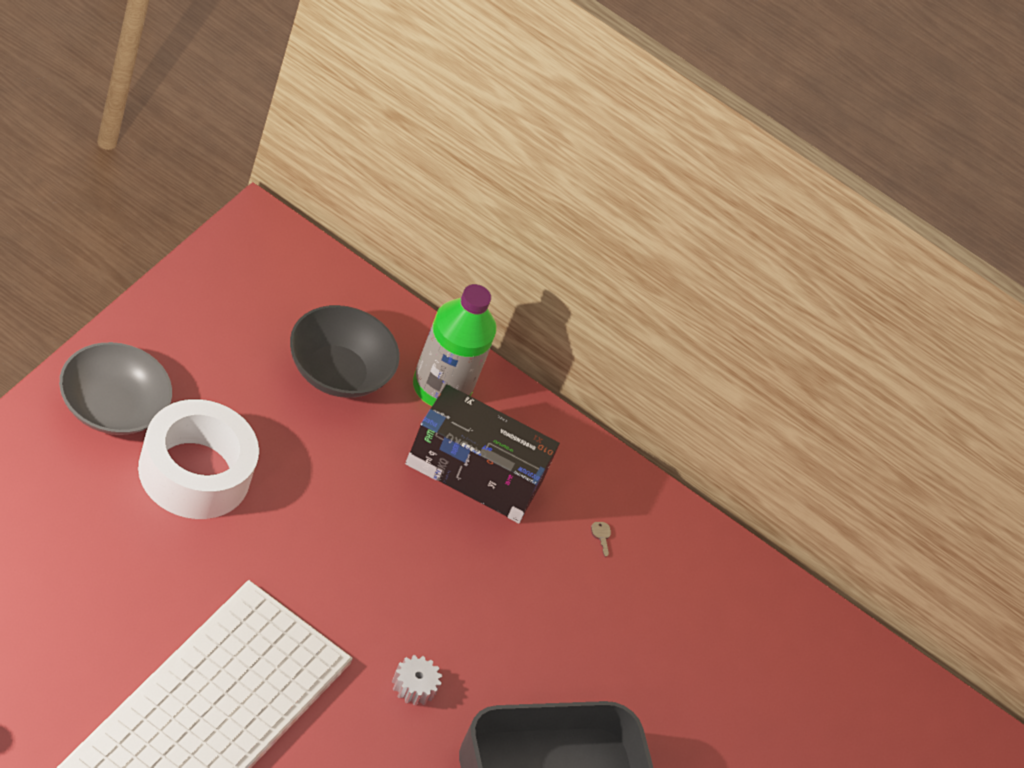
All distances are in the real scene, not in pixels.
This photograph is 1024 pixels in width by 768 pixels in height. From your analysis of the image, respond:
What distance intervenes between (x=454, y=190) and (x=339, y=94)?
160 mm

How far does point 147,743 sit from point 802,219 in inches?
31.42

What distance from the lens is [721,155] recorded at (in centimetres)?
279.9

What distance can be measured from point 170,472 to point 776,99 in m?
1.92

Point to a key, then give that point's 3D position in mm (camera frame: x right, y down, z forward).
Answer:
(601, 534), at (93, 157, 3009)

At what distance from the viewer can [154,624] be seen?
280.3cm

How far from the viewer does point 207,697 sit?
2.75 m

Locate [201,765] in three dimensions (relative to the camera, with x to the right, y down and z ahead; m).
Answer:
(-0.290, 0.356, 2.701)

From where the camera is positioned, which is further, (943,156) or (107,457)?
(943,156)

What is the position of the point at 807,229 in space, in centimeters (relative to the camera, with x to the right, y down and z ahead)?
(28.5, -14.9, 279.2)

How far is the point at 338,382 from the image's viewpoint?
9.982ft

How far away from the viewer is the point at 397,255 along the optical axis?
3.15m

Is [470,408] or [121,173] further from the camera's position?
[121,173]

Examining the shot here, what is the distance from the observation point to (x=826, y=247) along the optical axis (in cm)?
279.1

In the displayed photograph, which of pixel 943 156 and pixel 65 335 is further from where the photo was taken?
pixel 943 156

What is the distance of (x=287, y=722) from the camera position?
9.046ft

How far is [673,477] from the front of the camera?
310.7 cm

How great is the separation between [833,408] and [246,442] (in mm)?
592

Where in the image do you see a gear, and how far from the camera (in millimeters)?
(416, 680), 2818 millimeters
